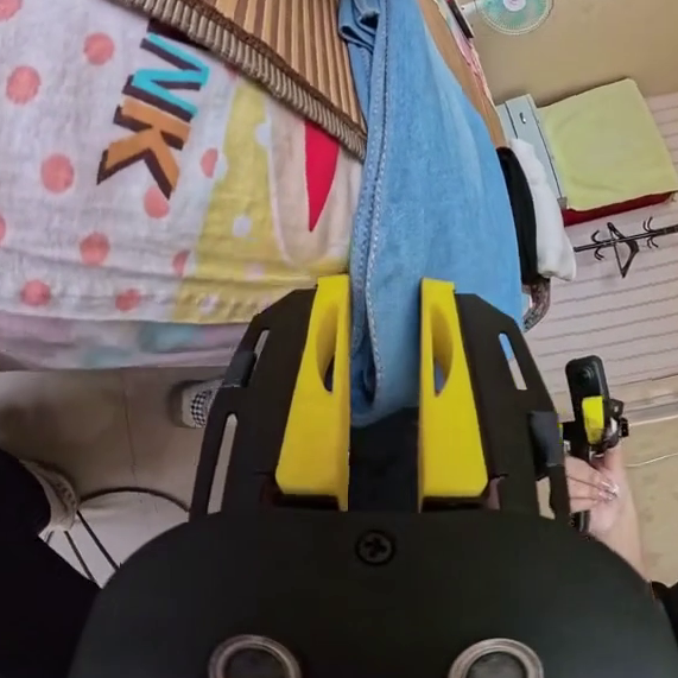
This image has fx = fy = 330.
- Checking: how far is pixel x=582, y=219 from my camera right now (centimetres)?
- The depth is 205.3 centimetres.
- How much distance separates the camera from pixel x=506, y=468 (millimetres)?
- Estimated at 64 millimetres.
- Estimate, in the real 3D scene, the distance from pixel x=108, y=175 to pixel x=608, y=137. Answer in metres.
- 2.958 metres
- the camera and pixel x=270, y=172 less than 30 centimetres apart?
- Yes
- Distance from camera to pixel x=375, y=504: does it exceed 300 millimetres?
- Yes
